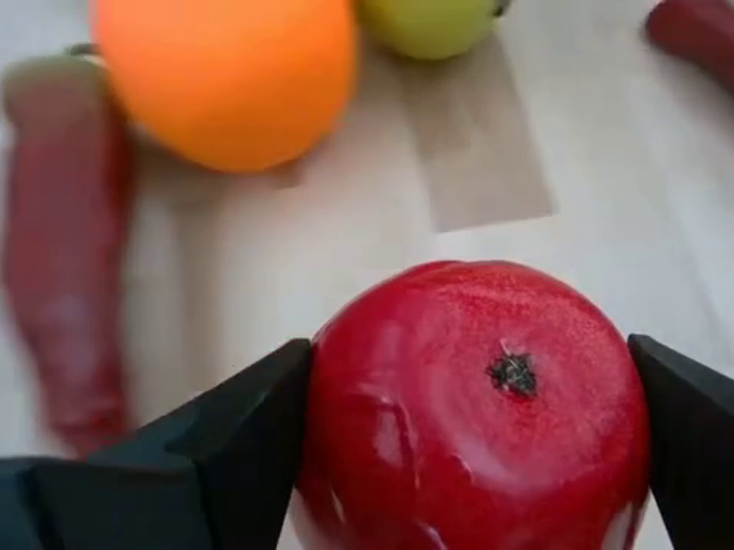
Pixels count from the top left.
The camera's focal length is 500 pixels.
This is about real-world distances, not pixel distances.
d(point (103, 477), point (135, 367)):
11.3 centimeters
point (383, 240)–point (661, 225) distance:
10.3 centimeters
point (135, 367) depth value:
15.1 centimeters
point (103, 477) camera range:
4.7 centimeters
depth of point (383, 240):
16.8 centimeters
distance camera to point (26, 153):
15.9 centimeters
